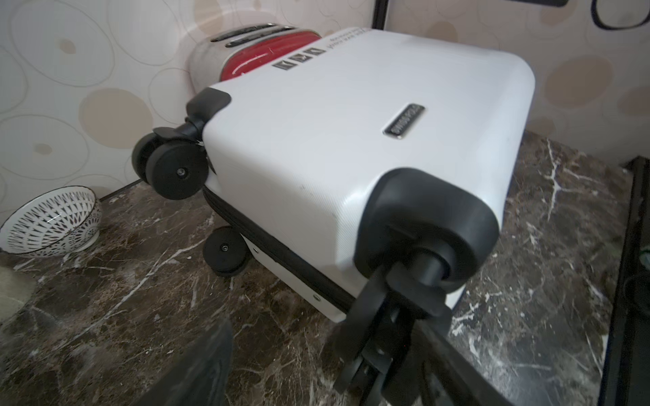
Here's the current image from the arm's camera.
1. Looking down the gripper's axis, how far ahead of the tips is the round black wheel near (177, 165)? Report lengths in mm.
151 millimetres.
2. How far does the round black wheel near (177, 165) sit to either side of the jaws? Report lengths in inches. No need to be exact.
Left by 6 inches.
